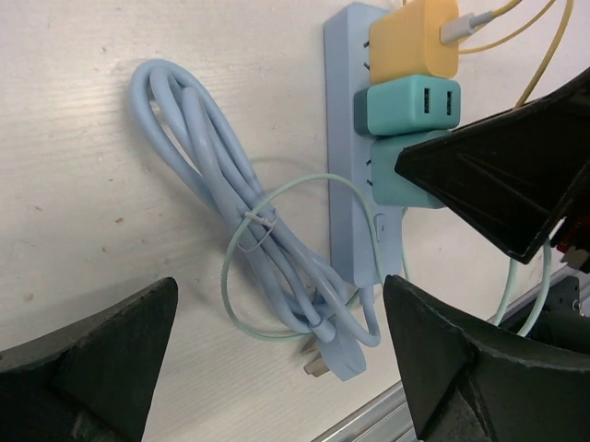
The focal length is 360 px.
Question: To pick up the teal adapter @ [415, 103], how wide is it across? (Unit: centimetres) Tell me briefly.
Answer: Width-wise, the teal adapter @ [415, 103] comes in at 2.7 cm.

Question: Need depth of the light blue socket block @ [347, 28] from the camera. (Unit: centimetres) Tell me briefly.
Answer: The distance between the lens and the light blue socket block @ [347, 28] is 20.7 cm.

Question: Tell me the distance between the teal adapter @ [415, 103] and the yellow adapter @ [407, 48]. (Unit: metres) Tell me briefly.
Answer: The distance separating the teal adapter @ [415, 103] and the yellow adapter @ [407, 48] is roughly 0.036 m.

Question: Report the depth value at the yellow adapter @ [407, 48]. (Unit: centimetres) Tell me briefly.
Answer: Along the camera's viewing axis, the yellow adapter @ [407, 48] is 19.0 cm out.

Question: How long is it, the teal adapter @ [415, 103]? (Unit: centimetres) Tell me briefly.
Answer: At full length, the teal adapter @ [415, 103] measures close to 5.8 cm.

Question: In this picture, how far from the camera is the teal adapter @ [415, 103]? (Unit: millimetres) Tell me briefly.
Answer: The camera sees the teal adapter @ [415, 103] at a depth of 178 mm.

